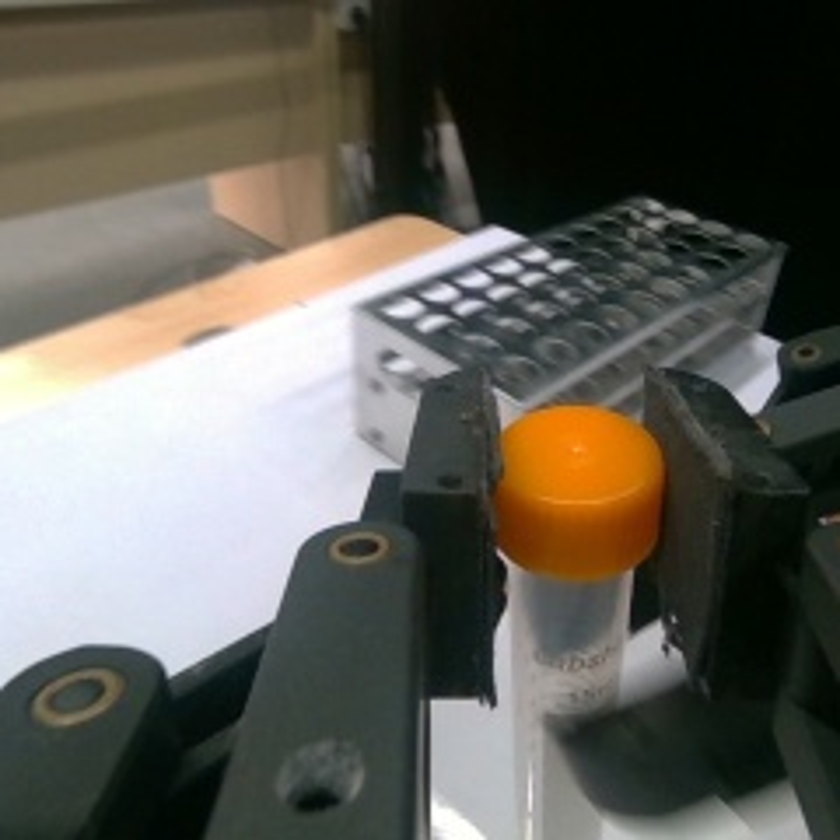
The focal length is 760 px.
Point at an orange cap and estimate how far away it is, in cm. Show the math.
Position in the image: (579, 488)
Endpoints: (569, 579), (588, 408)
Apparent size = sqrt((588 - 569)^2 + (579 - 408)^2) = 172 px
Actual size ≈ 2.2 cm
Depth = focal length * actual size / apparent size = 760 * 2.2 / 172 = 9.7 cm
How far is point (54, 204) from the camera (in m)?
1.431
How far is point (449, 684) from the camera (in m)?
0.077
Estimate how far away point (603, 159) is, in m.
1.276
